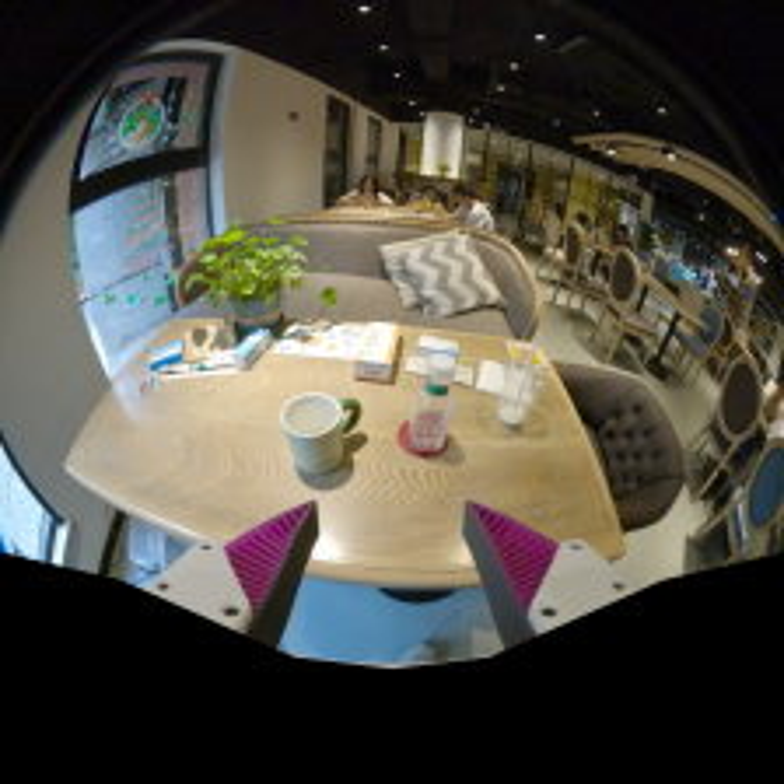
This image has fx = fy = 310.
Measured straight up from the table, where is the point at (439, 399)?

11.4 centimeters

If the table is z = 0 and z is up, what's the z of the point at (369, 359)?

4.8 centimeters

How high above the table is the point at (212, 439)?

0.0 centimeters

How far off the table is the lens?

40.5 centimeters

